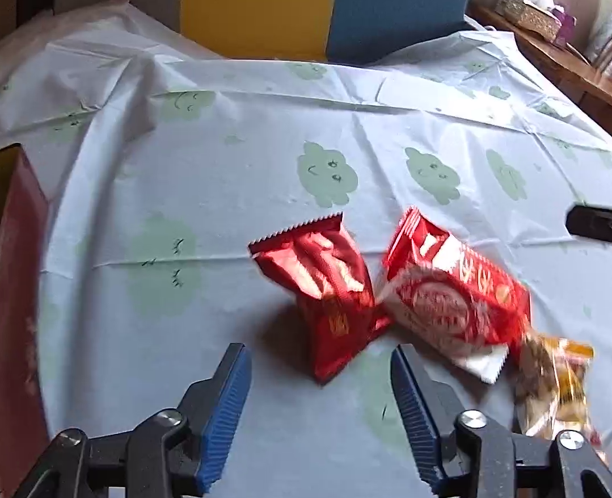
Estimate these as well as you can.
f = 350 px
Tell me the distance from the camera to pixel (467, 71). 65.2 cm
Which has the larger distance to the camera, pixel (180, 485) or the red-and-white packet? The red-and-white packet
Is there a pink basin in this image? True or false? False
Point to a dark red packet. (328, 293)
